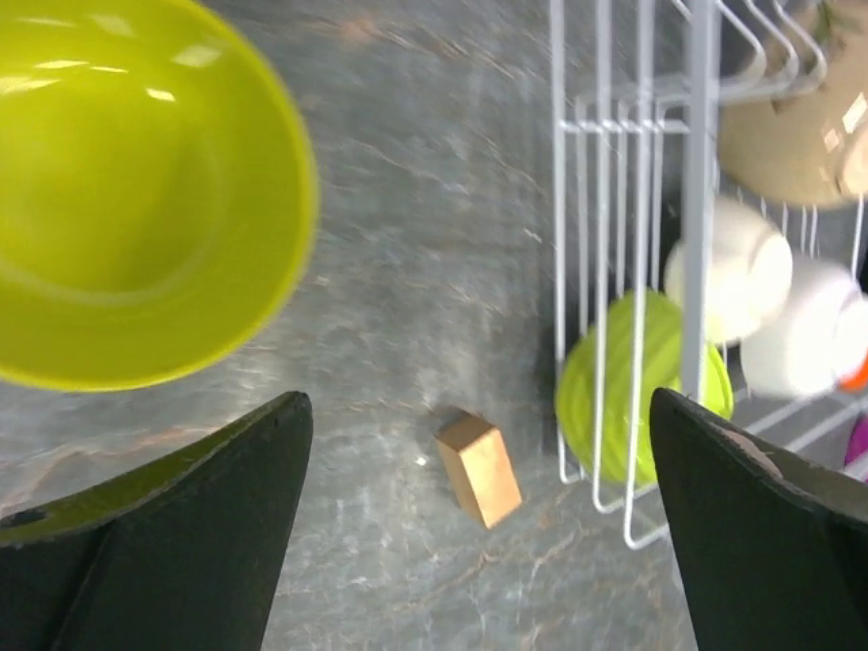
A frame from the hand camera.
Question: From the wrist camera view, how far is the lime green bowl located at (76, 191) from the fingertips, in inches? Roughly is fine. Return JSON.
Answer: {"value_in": 6}

